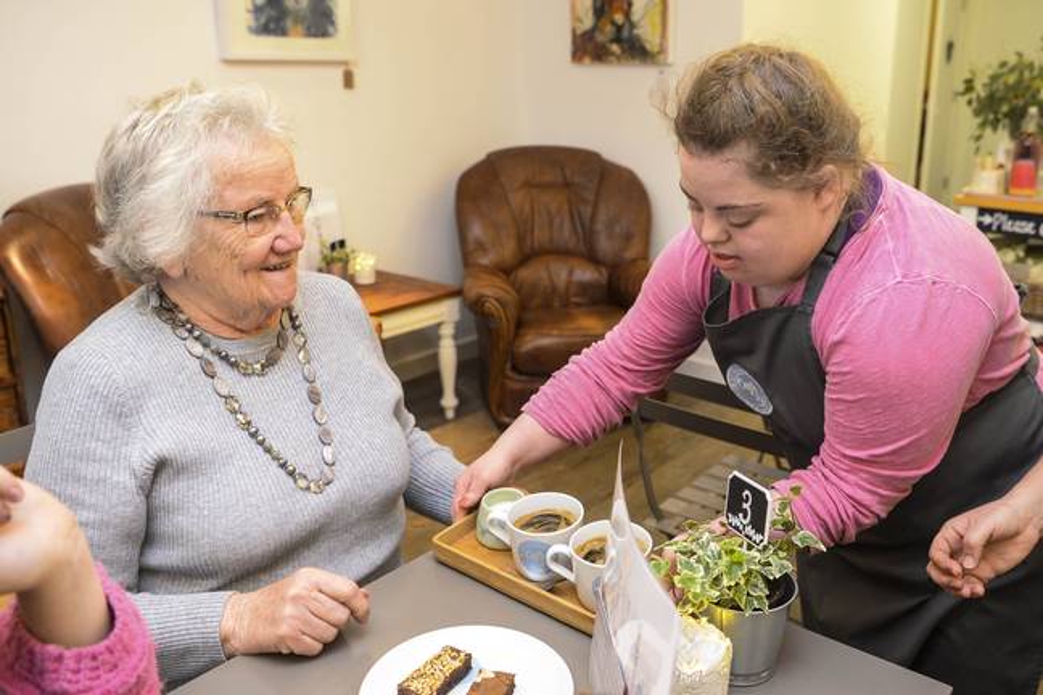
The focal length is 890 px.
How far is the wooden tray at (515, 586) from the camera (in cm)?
119.4
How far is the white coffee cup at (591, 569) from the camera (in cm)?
113.6
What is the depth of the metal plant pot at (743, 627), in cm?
97.3
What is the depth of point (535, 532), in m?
1.193
